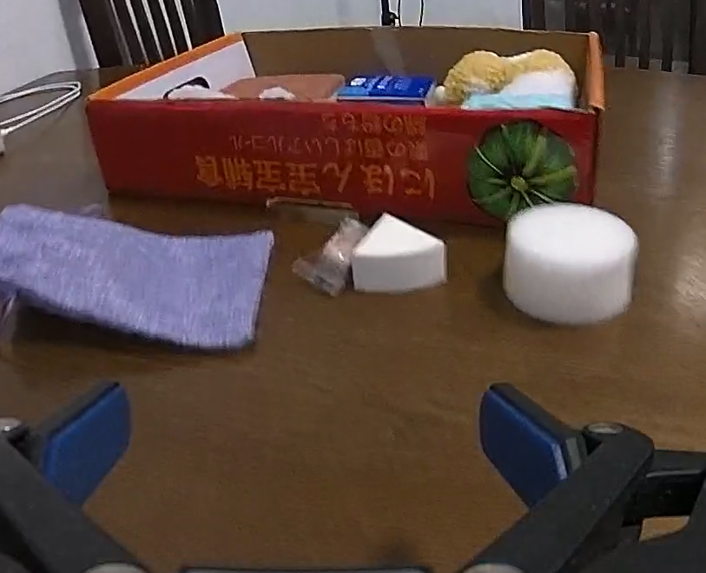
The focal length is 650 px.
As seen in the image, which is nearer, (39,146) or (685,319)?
(685,319)

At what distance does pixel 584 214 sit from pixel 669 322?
6.4 centimetres

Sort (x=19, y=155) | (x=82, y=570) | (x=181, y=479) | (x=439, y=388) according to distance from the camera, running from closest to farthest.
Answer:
(x=82, y=570) < (x=181, y=479) < (x=439, y=388) < (x=19, y=155)

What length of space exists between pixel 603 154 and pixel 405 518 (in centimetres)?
33.1

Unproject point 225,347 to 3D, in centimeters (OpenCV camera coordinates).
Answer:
(-5.5, 2.7, 27.5)

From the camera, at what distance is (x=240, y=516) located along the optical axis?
198 millimetres

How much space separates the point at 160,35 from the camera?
3.526ft

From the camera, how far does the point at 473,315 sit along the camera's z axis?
28.3cm

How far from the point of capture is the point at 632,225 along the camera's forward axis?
0.340 m

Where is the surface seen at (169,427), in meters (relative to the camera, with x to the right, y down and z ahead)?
(-0.069, 0.054, 0.234)

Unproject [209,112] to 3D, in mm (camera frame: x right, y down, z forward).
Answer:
(-84, -103, 366)

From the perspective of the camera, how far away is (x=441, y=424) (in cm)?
22.7

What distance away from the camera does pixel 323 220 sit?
0.369 m

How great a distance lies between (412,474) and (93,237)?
19.1 cm

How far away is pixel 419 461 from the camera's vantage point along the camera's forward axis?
21.3cm

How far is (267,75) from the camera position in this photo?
1.915 ft

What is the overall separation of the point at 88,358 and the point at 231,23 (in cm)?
131.0

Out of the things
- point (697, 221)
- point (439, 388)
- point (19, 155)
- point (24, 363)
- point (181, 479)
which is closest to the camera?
point (181, 479)

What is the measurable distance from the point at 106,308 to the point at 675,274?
271mm

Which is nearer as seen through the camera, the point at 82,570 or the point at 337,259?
the point at 82,570

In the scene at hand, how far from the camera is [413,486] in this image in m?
0.204

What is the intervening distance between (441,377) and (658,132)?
1.098 ft

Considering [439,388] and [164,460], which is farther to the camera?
[439,388]
